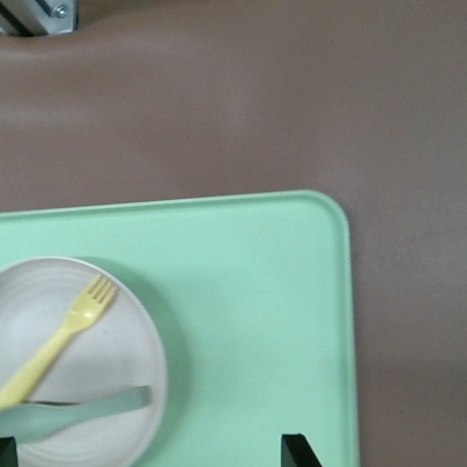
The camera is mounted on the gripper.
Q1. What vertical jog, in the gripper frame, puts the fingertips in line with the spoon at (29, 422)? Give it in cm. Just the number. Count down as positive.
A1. 8.9

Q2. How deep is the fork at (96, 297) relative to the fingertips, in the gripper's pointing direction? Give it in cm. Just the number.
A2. 22.1

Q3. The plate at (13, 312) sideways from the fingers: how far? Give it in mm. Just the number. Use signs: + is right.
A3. -137

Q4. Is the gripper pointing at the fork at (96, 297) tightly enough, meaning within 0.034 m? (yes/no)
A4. No.

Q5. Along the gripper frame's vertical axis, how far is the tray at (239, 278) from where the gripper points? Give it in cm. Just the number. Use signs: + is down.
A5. -3.7

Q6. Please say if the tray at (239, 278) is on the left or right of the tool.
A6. right

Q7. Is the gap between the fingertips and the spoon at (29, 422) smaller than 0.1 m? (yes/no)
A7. No.

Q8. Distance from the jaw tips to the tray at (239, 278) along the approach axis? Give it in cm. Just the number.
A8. 21.0

